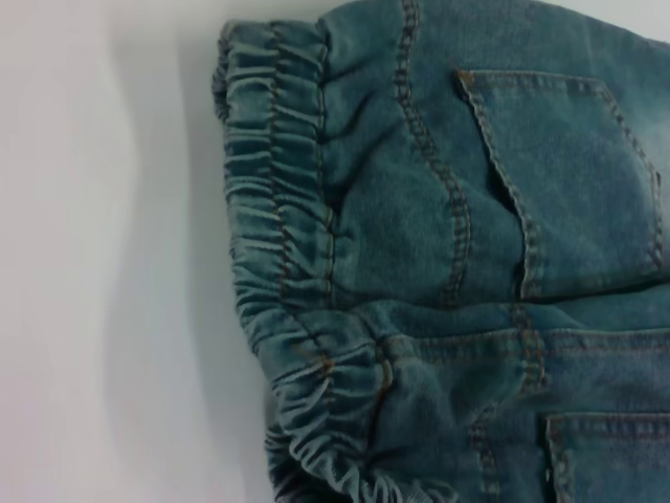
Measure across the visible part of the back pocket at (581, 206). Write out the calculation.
Actual span ≈ 11.1 cm
Edges: (543, 74), (605, 289)
Span in pixels = √((605 − 543)² + (289 − 74)²) = 224 px
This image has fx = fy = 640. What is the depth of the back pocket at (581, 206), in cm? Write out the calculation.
Distance = focal length × actual span ÷ span in pixels = 640 × 11.1 ÷ 224 = 31.7 cm
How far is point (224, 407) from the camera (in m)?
0.213
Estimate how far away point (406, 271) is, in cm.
24.1
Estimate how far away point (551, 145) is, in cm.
31.4
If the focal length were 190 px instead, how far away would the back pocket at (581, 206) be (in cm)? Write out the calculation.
Distance = focal length × actual span ÷ span in pixels = 190 × 11.1 ÷ 224 = 9.4 cm
